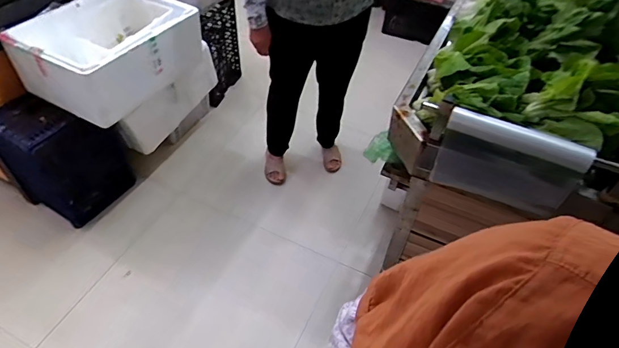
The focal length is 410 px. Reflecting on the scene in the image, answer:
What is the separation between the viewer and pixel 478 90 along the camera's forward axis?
94.3cm

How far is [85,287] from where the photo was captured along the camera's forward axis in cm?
153.3

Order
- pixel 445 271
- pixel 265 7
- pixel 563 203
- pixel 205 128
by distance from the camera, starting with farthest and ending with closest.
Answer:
pixel 205 128
pixel 265 7
pixel 563 203
pixel 445 271

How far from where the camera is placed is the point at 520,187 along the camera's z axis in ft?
3.010

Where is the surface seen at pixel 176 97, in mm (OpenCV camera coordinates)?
(-584, -335, 1789)

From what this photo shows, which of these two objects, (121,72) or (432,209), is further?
(121,72)

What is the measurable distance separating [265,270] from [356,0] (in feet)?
3.429

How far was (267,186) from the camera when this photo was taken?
6.249ft

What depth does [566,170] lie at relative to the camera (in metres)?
0.867

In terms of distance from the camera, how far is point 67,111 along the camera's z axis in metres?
1.494

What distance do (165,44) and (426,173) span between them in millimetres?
1071

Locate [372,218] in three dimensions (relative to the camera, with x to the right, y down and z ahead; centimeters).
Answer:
(30.1, 21.2, 194.2)

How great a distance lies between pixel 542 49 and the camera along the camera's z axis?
3.859ft

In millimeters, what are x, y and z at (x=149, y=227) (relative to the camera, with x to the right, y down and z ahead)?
(-673, 225, 1714)

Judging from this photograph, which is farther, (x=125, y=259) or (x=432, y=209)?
(x=125, y=259)

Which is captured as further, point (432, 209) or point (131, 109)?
point (131, 109)

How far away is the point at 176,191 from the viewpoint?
1.830 m

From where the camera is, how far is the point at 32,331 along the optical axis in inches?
56.55

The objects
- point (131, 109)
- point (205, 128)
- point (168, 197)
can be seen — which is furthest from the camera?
point (205, 128)

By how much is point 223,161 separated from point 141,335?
857 millimetres

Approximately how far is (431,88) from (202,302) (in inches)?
44.07

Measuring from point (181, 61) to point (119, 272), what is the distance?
2.869 feet

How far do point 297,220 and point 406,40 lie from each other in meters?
1.504
